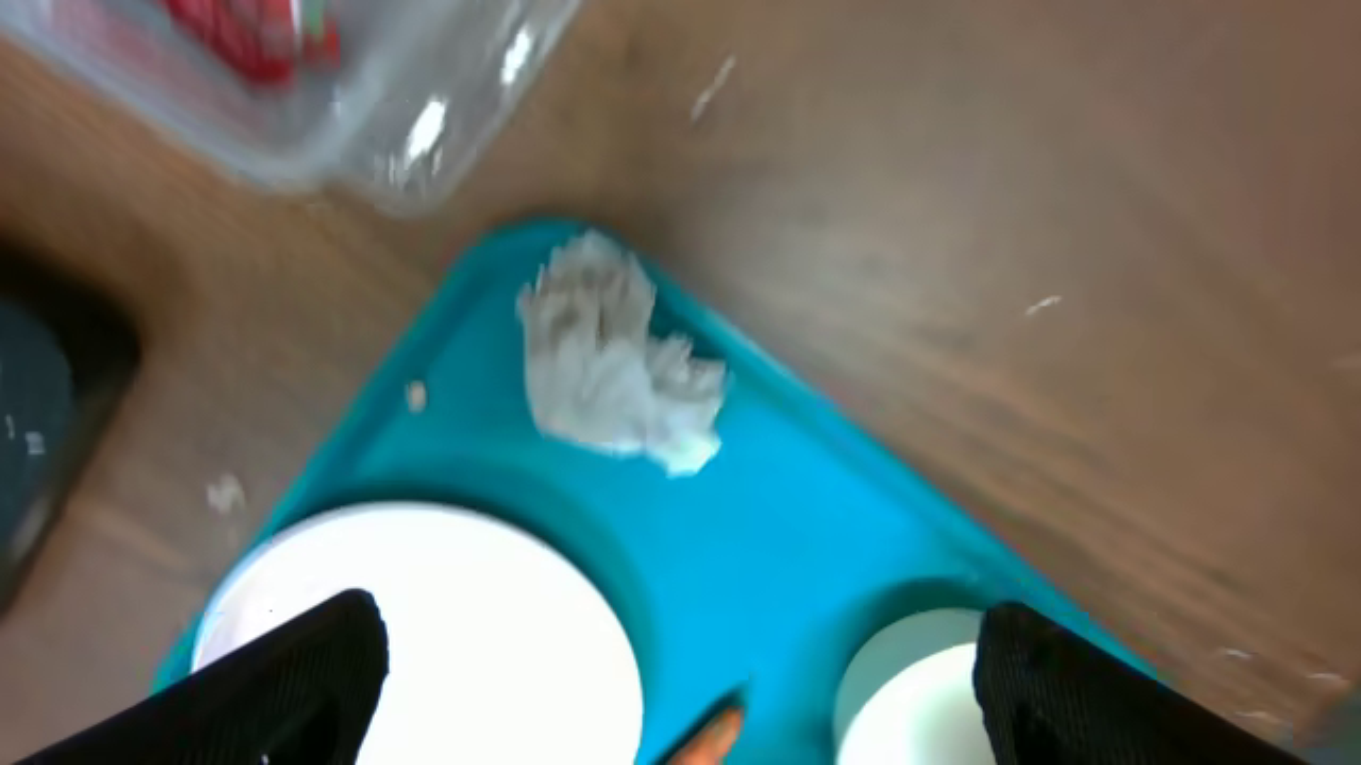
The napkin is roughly 2.1in across.
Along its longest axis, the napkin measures 4.0in.
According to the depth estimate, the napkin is 9.8in from the camera.
